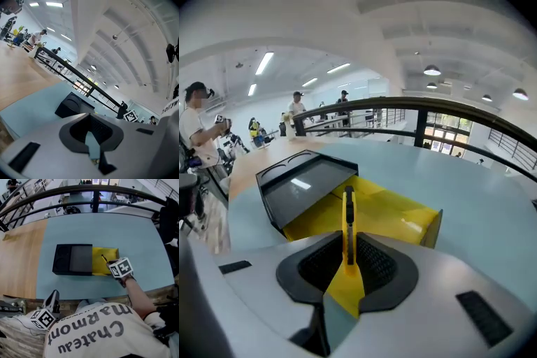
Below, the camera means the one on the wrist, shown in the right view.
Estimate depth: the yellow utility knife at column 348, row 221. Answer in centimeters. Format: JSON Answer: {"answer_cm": 10.7}
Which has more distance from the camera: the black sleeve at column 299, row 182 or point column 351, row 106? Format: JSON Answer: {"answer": "point column 351, row 106"}
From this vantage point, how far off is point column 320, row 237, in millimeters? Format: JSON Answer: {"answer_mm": 86}
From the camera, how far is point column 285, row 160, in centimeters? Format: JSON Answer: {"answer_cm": 30.4}
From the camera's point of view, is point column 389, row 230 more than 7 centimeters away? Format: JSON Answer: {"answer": true}
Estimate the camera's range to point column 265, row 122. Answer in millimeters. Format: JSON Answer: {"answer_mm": 3566}
